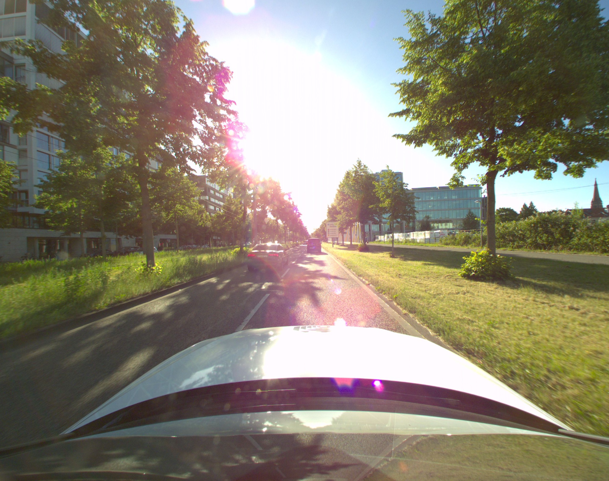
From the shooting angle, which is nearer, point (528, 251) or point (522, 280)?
point (522, 280)

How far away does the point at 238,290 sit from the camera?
695 centimetres

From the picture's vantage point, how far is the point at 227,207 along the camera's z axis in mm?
45325

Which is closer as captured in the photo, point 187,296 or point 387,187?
point 187,296

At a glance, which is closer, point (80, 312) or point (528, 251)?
point (80, 312)

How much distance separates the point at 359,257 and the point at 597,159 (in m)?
11.8

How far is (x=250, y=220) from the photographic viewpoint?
5952 centimetres

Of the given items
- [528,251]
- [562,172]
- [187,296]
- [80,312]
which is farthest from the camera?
[528,251]

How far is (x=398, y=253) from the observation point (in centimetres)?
2066

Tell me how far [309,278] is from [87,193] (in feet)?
66.1

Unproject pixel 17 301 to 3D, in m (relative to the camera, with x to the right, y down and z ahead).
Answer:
(-6.10, 1.29, 4.78)

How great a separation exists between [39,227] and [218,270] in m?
45.1

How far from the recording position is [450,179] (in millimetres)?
9727

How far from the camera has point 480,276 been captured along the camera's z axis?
790 cm

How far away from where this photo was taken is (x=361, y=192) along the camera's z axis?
27.3 metres

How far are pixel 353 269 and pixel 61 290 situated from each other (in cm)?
926

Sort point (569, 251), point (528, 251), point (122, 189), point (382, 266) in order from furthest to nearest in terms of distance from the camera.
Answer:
point (122, 189), point (528, 251), point (569, 251), point (382, 266)

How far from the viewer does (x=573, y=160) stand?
676 centimetres

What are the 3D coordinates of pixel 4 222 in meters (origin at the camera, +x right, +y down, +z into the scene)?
(-28.61, -1.56, 21.43)

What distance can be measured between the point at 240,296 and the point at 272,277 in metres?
3.23

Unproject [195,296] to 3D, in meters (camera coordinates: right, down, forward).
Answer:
(-3.17, 1.57, 6.37)

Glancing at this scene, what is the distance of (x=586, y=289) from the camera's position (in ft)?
19.7

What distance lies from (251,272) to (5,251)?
43.4m
